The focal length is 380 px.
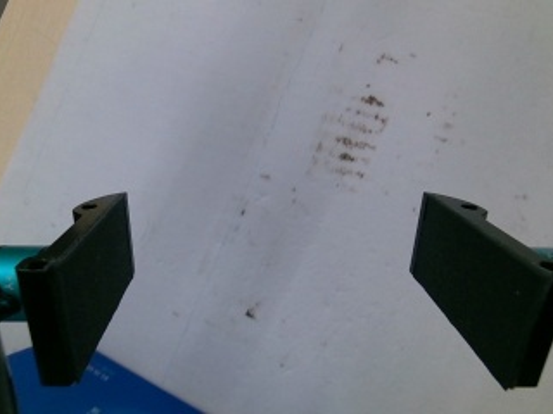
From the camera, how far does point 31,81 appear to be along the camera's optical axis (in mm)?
330

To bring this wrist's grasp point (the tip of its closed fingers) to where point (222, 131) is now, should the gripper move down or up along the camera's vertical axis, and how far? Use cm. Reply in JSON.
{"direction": "up", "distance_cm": 6.6}

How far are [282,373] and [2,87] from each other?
0.36 m

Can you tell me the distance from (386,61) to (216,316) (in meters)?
0.23

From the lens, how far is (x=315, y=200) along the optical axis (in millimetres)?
279

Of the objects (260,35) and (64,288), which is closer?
(64,288)

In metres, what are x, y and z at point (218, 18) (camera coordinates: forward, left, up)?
(0.296, 0.047, 0.151)

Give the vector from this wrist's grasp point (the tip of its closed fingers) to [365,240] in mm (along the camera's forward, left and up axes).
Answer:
(161, -64, -17)

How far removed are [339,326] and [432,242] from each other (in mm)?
180

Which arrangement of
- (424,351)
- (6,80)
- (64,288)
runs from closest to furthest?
(64,288) < (424,351) < (6,80)

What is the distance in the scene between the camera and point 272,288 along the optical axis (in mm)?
278

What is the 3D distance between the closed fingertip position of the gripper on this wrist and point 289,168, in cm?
17.3

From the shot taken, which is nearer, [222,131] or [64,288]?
[64,288]

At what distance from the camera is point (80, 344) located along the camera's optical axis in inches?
2.86

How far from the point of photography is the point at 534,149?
0.27 meters

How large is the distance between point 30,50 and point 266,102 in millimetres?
240

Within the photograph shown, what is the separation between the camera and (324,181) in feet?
0.92

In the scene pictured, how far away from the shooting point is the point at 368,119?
28.0 centimetres

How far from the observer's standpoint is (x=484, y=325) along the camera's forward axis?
0.280 feet

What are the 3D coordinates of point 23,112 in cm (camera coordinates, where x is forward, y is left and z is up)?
(32.9, 23.8, 8.9)

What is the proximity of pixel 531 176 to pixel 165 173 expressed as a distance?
0.26 metres

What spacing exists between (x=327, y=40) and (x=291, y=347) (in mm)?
230

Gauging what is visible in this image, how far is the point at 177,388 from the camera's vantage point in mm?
278

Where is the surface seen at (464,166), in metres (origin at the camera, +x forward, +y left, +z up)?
(0.272, -0.129, 0.028)

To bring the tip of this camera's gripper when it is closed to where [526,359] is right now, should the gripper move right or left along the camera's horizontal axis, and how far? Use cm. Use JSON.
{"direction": "right", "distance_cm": 4.9}

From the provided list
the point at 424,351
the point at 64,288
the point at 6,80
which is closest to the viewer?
the point at 64,288

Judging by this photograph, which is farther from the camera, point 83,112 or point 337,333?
point 83,112
